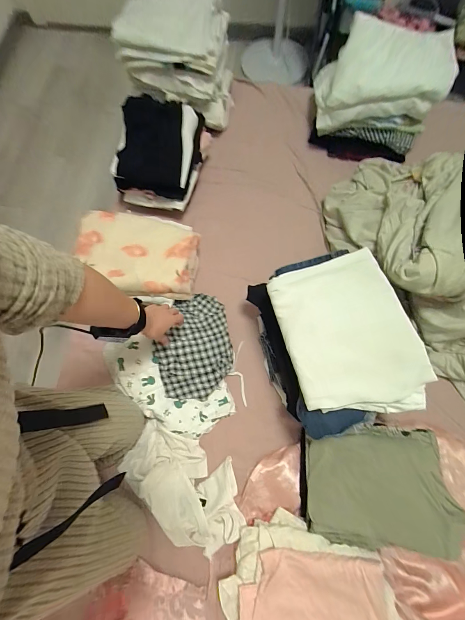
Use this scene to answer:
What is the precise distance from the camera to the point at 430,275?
0.548m

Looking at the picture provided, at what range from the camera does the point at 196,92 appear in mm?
870

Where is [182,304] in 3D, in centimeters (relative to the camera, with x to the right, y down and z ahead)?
(-14.1, -1.4, 78.6)

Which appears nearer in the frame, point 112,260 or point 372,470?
point 372,470

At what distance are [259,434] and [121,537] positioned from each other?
354 millimetres

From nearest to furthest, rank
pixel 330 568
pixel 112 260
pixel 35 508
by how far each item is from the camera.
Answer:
pixel 35 508
pixel 330 568
pixel 112 260

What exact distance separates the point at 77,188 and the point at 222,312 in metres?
1.434

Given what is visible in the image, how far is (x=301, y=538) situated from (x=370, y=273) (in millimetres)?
567

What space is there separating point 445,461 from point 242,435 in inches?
19.03

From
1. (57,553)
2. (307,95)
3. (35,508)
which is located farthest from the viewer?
(307,95)

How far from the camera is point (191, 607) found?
595 mm

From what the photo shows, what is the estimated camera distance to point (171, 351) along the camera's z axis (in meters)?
0.697

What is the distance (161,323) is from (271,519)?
0.501 m

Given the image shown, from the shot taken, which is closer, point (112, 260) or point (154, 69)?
point (112, 260)

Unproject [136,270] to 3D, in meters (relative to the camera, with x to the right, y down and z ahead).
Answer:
(-0.254, -0.105, 0.737)

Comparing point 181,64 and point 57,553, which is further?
point 181,64

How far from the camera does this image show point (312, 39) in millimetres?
1518

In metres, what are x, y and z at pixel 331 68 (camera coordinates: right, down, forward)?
(0.315, -0.766, 0.885)

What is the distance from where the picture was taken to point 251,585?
1.836 ft

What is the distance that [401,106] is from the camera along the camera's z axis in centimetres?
78.5

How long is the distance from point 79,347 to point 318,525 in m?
0.734

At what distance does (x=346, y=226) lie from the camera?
31.06 inches

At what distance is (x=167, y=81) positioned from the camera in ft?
2.811
